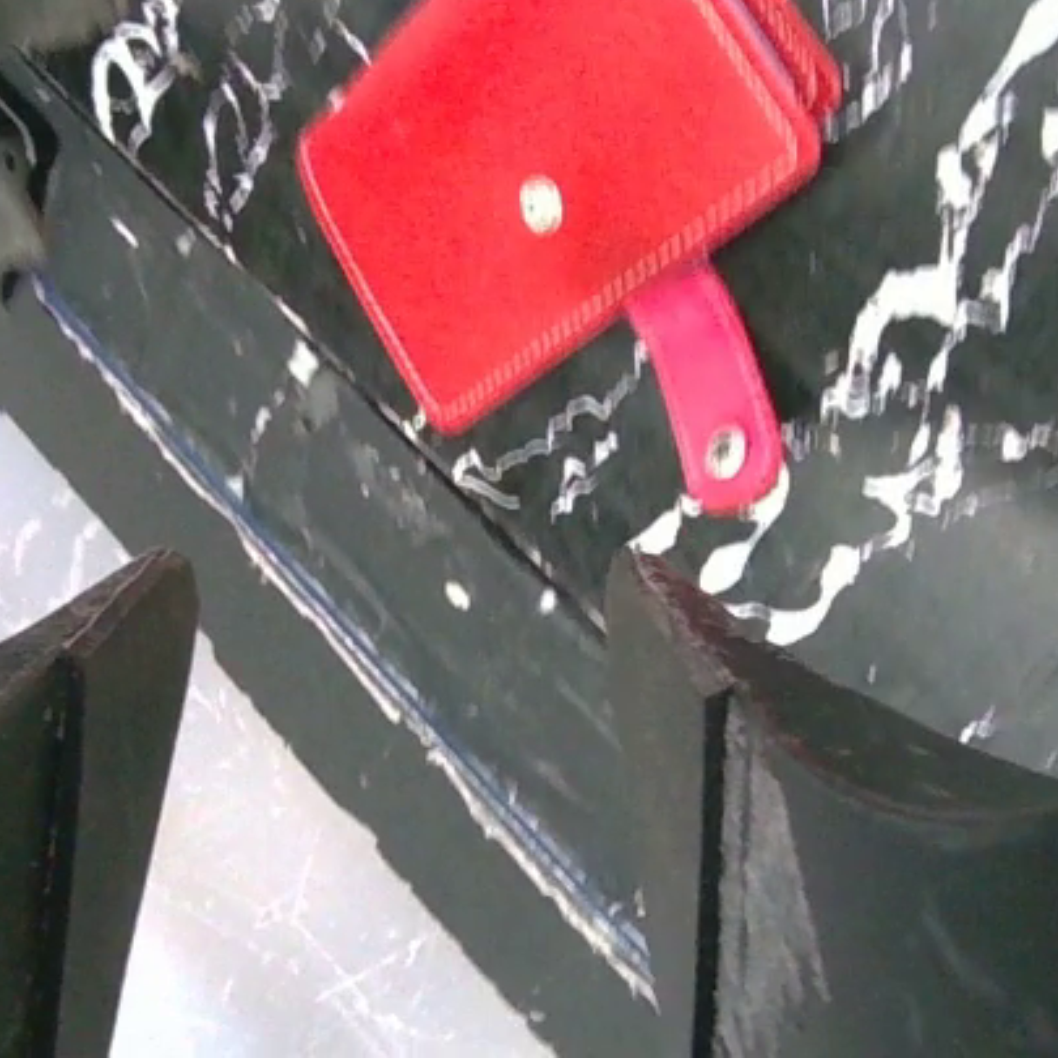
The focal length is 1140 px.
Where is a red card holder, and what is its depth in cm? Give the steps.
Pixel: (570, 129)
Endpoints: (388, 346), (823, 51)
Span in the image = √((823 - 388)² + (346 - 51)²) = 526 px
True span ≈ 10.6 cm
Distance from the camera = focal length · true span / span in the image = 1140 · 10.6 / 526 = 23.0 cm
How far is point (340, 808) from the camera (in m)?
0.350
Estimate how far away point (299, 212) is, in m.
0.292
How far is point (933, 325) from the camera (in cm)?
20.4
